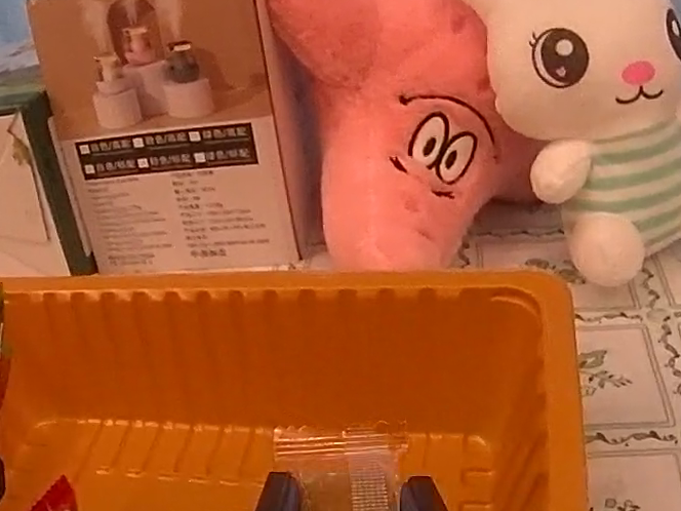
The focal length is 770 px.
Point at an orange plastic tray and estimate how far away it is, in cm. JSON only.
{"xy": [143, 390], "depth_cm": 33.9}
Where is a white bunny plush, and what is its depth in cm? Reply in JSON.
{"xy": [587, 56], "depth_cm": 34.8}
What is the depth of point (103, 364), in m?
0.337
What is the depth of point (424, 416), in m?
0.315
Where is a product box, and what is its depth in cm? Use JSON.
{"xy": [171, 84], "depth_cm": 40.3}
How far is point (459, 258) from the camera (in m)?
0.434
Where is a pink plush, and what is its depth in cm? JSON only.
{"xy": [393, 52], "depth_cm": 40.2}
